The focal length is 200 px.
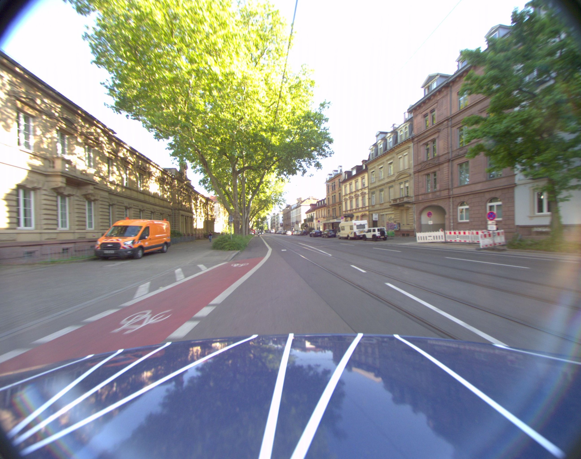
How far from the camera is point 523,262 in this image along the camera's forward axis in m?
9.01

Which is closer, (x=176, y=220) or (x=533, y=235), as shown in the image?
(x=533, y=235)

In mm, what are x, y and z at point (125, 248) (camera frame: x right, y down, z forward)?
(-9128, 922, 11196)

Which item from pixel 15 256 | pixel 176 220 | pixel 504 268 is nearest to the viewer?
pixel 504 268

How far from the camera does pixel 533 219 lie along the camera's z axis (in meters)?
15.2

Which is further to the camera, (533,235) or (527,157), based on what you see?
(533,235)

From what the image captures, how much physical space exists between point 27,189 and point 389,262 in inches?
769

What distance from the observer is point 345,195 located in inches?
1810

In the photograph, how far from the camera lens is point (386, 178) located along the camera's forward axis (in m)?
31.6

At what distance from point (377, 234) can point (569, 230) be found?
1390 centimetres

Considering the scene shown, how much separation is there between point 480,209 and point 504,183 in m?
2.69

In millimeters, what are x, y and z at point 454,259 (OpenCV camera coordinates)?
(8064, 1392, 10137)

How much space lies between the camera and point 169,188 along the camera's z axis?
3088cm

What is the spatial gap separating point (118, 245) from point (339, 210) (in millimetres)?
44119

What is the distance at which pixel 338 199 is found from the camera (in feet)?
163

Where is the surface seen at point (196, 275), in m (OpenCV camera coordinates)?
(-3.87, 1.76, 8.29)

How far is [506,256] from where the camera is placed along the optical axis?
11347 mm

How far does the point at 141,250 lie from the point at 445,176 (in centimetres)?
2822

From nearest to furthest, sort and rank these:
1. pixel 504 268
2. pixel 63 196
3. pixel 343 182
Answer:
pixel 504 268 → pixel 63 196 → pixel 343 182

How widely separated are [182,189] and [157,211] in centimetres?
823

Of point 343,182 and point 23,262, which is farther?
point 343,182

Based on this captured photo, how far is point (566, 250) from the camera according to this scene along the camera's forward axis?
10.5 metres

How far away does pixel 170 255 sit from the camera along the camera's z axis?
568 inches
